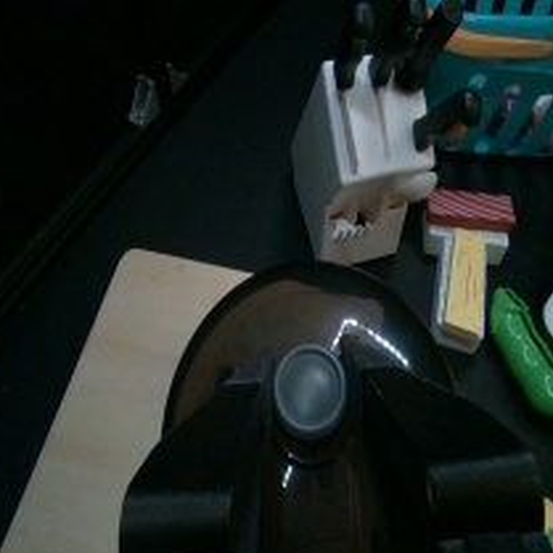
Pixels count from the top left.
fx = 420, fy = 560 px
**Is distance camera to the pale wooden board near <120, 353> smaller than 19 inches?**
yes

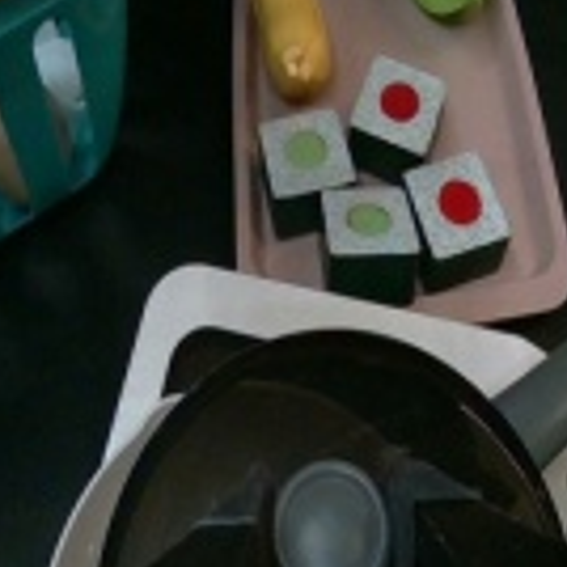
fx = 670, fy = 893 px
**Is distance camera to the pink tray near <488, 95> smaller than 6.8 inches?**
no

